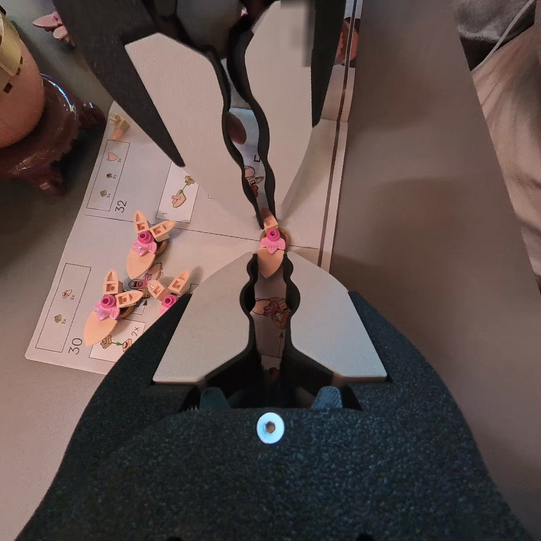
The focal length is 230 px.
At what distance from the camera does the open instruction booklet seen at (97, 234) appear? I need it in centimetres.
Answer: Maybe 15.6 centimetres.
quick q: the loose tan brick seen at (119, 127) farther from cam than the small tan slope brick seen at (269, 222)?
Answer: Yep
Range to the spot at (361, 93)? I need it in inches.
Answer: That's 6.8 inches.
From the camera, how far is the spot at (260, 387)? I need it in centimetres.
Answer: 13.3 centimetres from the camera.
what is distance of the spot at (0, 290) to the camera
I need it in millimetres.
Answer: Somewhere near 151 millimetres.
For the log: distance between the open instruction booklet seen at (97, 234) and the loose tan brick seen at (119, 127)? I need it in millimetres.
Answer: My estimate is 82 millimetres.
